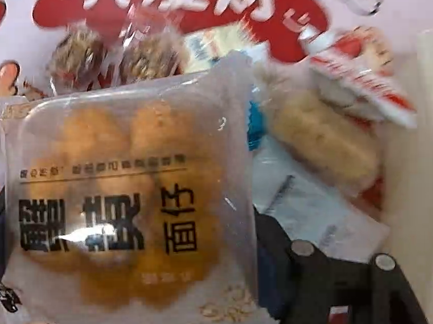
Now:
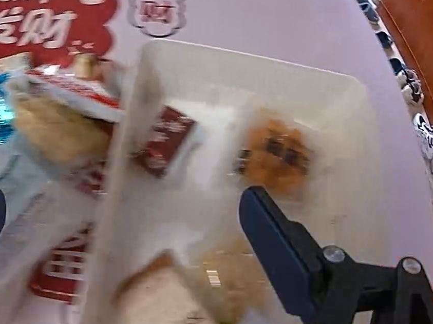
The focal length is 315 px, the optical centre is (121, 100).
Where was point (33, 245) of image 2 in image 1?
hidden
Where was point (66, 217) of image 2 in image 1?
[361, 248]
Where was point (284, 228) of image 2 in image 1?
on the gripper
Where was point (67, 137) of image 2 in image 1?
[358, 148]
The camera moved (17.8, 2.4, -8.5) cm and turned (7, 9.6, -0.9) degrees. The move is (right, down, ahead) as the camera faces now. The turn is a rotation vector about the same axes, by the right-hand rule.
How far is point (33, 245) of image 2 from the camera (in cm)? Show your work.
Same point in image 1: hidden, so can't triangulate
Depth ≈ 22.6 cm
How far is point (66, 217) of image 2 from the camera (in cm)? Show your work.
Same point in image 1: (361, 248)
Lens distortion: too large to triangulate
Depth ≈ 24.2 cm
